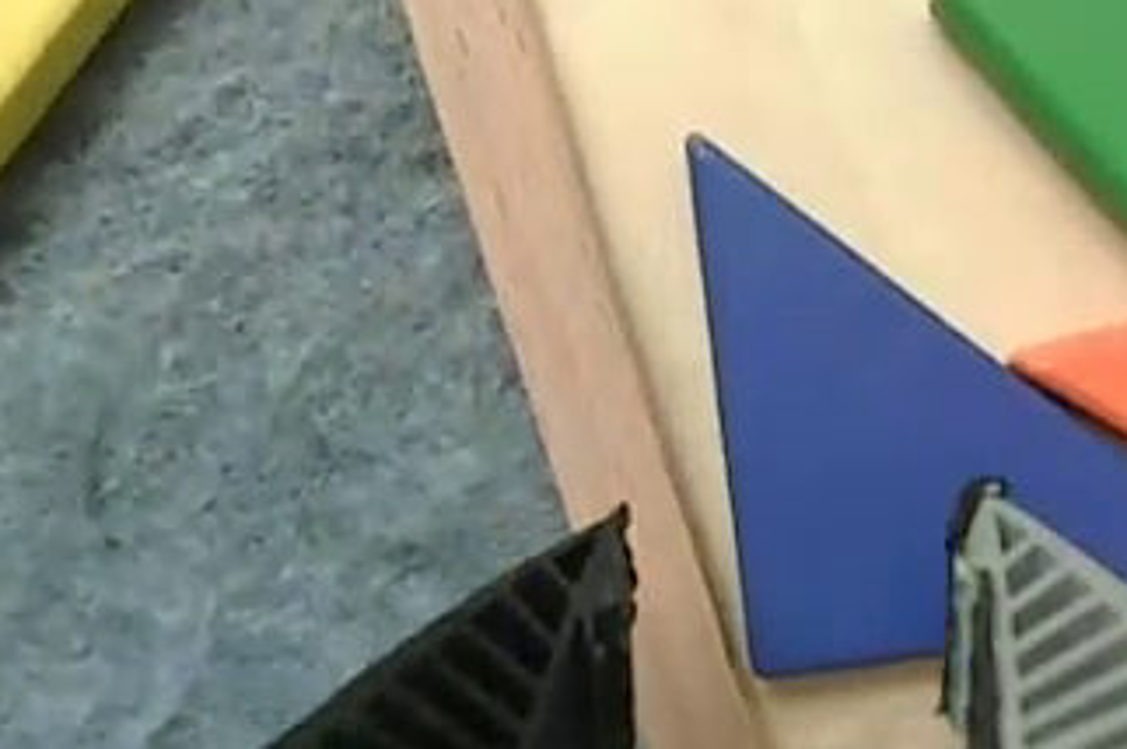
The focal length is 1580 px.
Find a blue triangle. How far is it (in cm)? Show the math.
Position in the image: (866, 411)
Opposite edges: (778, 673), (1002, 369)
Apparent span = sqrt((1002 - 778)^2 + (673 - 369)^2) = 378 px
Physical span: about 3.2 cm
Distance = focal length * physical span / apparent span = 1580 * 3.2 / 378 = 13.4 cm
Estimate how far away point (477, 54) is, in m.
0.13
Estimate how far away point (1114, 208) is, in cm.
13.6
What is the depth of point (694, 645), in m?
0.14
